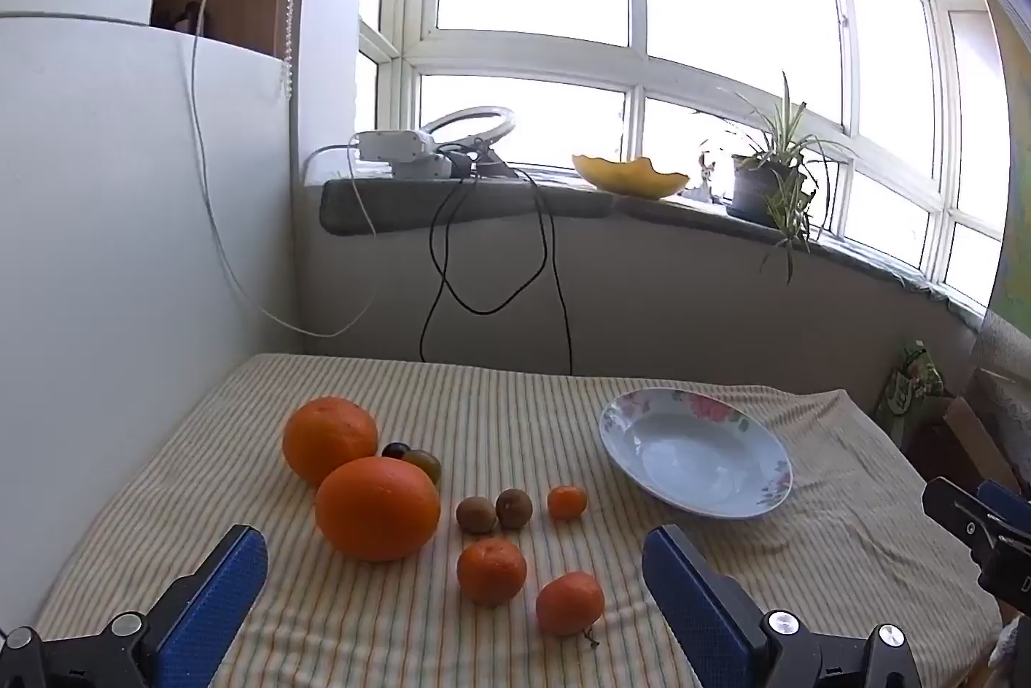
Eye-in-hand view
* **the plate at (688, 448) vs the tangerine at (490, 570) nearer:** The tangerine
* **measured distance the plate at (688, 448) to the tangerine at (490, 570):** 9.5 inches
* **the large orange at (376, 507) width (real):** 3.0 inches
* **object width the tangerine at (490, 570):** 1.5 inches
